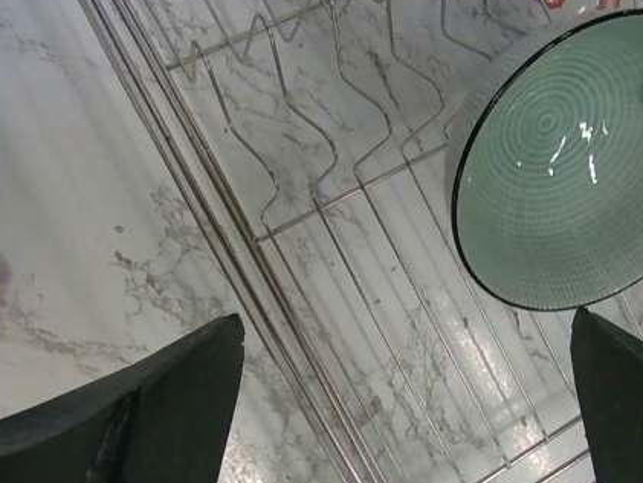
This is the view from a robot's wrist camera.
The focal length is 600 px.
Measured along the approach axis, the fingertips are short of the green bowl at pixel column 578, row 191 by 9.6 centimetres.
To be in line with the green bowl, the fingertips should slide 7.0 centimetres right.
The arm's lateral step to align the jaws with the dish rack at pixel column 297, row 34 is 7.0 centimetres left.
